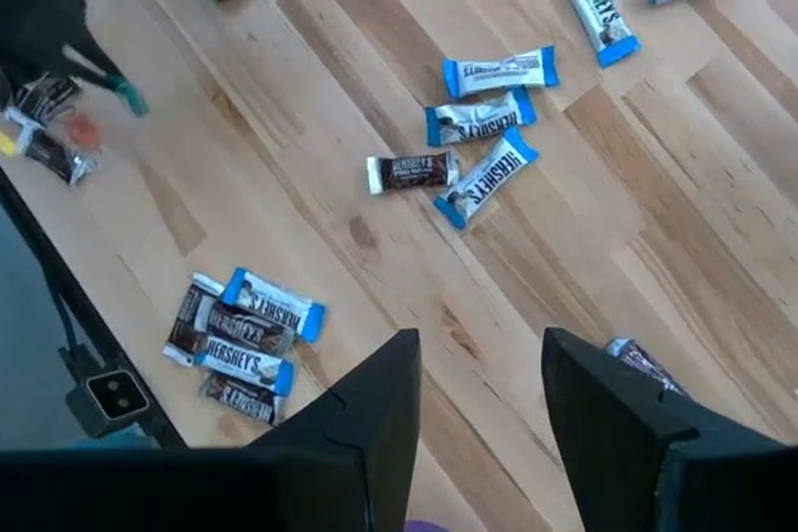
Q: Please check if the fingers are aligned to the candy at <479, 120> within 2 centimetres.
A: Nope.
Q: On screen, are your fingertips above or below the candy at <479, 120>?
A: The fingertips appear below the candy at <479, 120> in the 2D image.
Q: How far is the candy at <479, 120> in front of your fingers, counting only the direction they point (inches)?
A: 12.4 inches more.
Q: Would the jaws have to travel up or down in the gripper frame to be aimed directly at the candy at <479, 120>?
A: It's up.
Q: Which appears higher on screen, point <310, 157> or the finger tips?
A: Point <310, 157> is higher in the picture.
